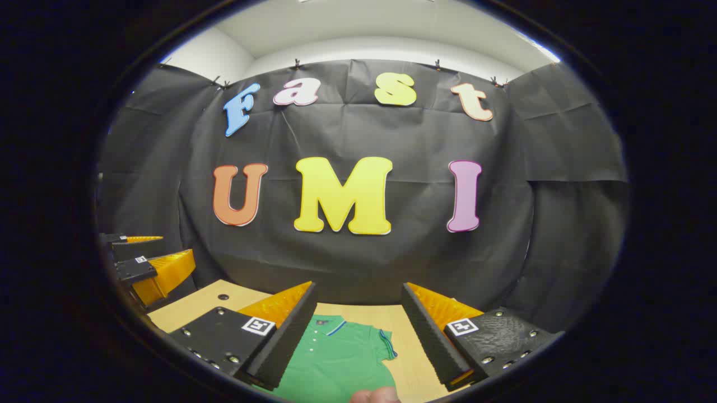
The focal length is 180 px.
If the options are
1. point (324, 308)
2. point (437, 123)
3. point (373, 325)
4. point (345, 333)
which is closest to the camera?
point (345, 333)

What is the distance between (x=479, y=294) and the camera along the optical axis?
596 millimetres

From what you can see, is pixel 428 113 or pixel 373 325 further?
pixel 428 113

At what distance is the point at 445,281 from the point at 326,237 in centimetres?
52.5

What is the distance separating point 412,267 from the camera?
0.614 metres

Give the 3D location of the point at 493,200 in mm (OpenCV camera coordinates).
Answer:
(564, -29, 595)

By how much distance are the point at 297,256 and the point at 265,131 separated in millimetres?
629

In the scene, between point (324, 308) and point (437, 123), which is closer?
point (324, 308)

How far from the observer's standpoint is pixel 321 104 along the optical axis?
669 mm

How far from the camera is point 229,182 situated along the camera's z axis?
64.6 cm

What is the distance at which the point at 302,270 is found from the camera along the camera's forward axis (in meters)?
0.625

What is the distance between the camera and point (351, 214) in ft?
2.073

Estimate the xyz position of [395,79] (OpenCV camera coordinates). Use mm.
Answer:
(188, -741, 675)

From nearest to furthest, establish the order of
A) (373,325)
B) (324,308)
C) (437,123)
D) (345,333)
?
(345,333) < (373,325) < (324,308) < (437,123)

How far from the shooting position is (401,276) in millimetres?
617

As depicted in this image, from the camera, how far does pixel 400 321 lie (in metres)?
0.503

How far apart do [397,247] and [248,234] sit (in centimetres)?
59.6

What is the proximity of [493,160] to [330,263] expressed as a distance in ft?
2.776

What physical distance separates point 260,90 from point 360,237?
1.027m

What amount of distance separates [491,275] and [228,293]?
1185 mm

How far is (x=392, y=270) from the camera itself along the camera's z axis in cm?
61.5

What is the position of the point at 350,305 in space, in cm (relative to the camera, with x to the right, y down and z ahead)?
(-3.2, 45.5, 61.9)

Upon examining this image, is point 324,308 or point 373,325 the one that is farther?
point 324,308
